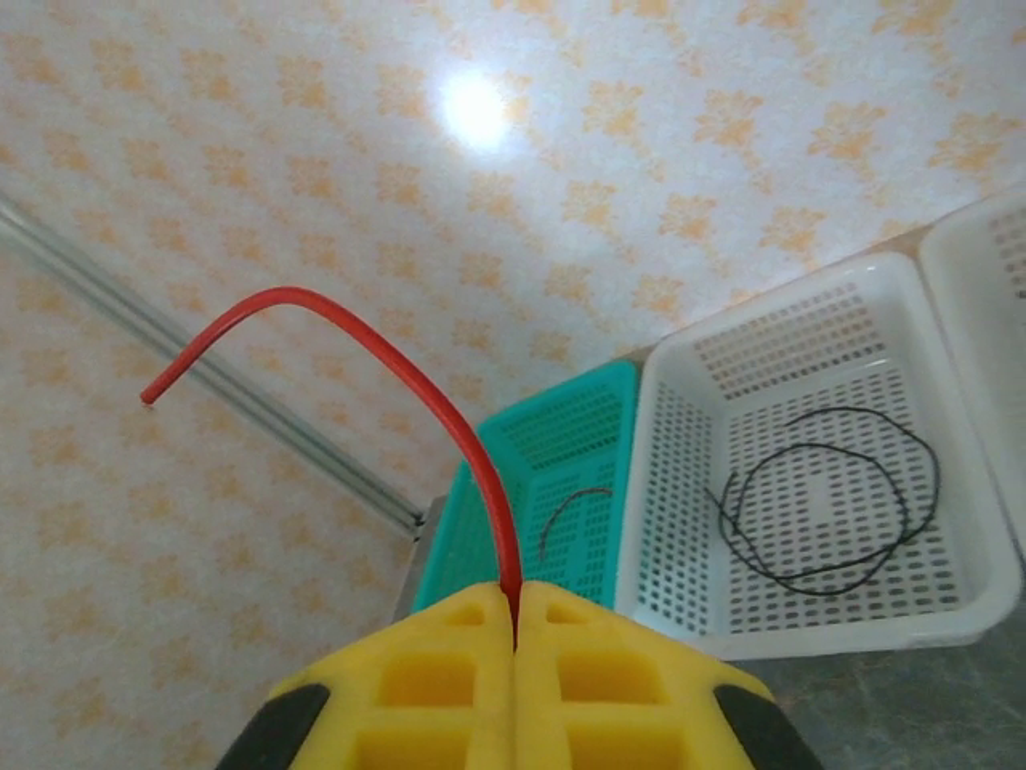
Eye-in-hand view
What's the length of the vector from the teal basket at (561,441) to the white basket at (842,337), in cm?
about 34.9 cm
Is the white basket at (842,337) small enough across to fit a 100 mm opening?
no
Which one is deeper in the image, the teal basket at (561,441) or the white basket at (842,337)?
the teal basket
